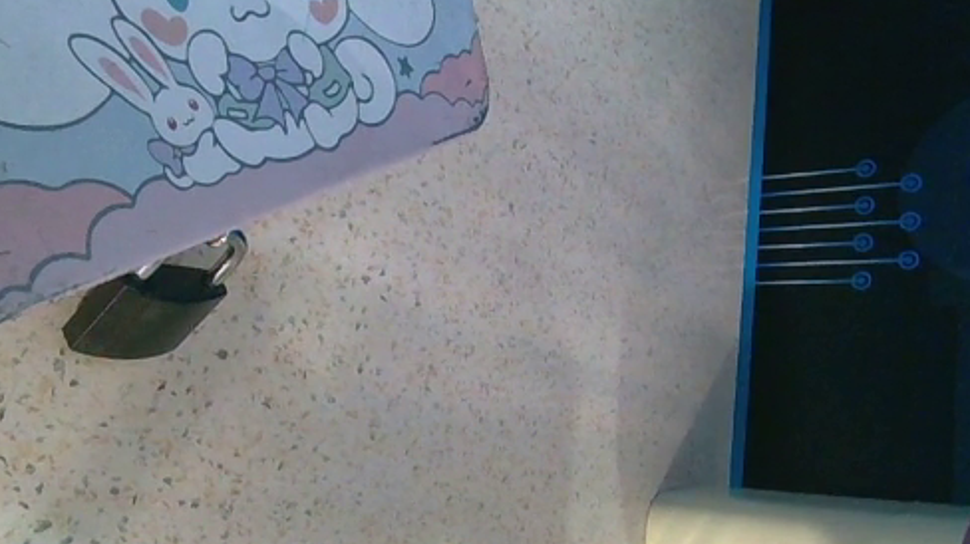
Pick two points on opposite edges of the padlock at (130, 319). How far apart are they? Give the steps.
Real span ~ 4.2 cm
Endpoints: (67, 346), (225, 281)
Apparent span = sqrt((225 - 67)**2 + (346 - 281)**2) = 171 px
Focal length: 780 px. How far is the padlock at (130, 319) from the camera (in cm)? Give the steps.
Distance = focal length * real span / apparent span = 780 * 4.2 / 171 = 19.2 cm
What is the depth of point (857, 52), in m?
0.750
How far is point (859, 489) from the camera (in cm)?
68.5
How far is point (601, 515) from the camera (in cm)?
46.6
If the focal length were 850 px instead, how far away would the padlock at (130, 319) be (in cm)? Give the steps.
Distance = focal length * real span / apparent span = 850 * 4.2 / 171 = 20.9 cm
